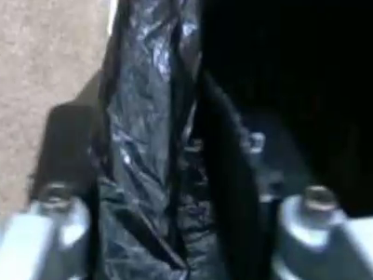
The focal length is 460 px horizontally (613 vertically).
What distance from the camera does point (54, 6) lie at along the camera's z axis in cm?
34.8

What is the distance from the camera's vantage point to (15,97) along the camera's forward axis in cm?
32.3

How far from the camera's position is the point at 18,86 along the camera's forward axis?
32.5cm

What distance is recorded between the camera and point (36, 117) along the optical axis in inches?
12.81

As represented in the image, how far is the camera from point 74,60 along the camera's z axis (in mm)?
346

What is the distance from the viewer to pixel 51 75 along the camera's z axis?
0.336m

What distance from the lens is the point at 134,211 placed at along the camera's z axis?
95 millimetres

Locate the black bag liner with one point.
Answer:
[158,161]
